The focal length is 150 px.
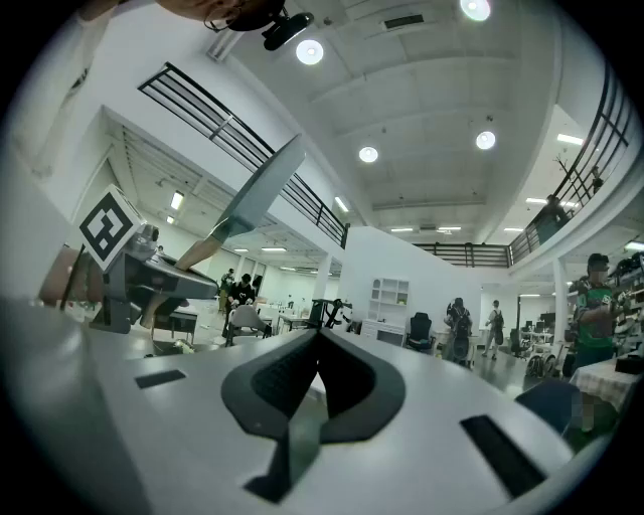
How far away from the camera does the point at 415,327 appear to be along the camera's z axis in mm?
3033

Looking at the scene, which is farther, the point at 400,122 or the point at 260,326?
the point at 400,122

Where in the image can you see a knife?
(257, 196)

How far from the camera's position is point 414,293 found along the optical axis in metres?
3.396

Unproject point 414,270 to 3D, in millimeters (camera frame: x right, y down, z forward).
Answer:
(2377, 381, 3576)

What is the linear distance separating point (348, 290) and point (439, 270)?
248.7cm

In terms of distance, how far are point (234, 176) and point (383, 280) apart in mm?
4061

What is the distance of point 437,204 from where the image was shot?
537.6 cm

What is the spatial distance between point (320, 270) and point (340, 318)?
140.4 cm

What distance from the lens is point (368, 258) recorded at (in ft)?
14.118

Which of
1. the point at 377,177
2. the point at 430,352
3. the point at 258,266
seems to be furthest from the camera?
the point at 258,266

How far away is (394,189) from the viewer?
5.663 m

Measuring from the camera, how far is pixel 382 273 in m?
3.958

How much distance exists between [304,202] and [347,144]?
109.72 inches

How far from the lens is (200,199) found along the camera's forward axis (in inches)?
112.10

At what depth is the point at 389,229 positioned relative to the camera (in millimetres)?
7681

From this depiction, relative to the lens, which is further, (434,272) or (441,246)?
(441,246)

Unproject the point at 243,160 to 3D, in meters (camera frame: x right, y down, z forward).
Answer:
(-1.593, -1.908, 2.543)
